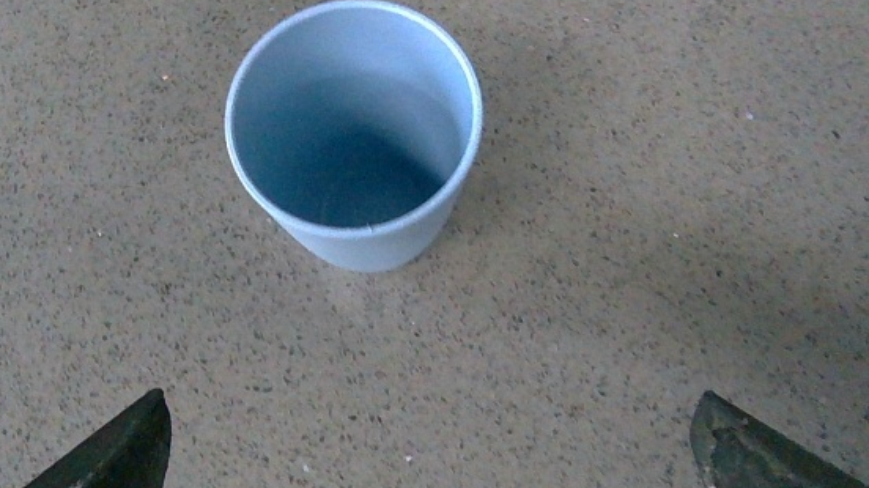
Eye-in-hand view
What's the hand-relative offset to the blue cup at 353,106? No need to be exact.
1 centimetre left; 1 centimetre up; 17 centimetres forward.
